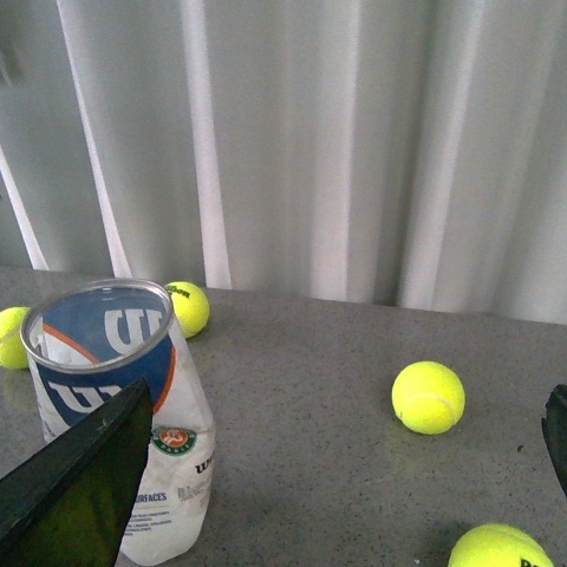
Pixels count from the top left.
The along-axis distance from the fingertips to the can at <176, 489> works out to 9.8 cm.
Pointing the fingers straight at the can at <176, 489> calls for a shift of 8.0 cm to the left and 16.3 cm down.
